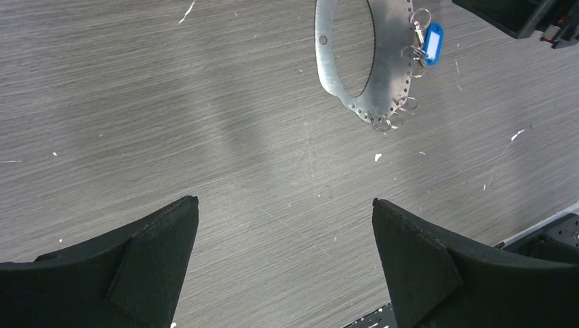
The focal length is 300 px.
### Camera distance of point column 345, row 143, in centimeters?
About 32.1 cm

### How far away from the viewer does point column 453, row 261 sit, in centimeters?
About 7.5 cm

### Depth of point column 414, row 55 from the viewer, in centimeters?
About 33.3 cm

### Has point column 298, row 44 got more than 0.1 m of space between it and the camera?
Yes

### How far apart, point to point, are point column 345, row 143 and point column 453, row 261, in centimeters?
About 25.1 cm

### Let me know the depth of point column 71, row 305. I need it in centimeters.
About 6.2 cm

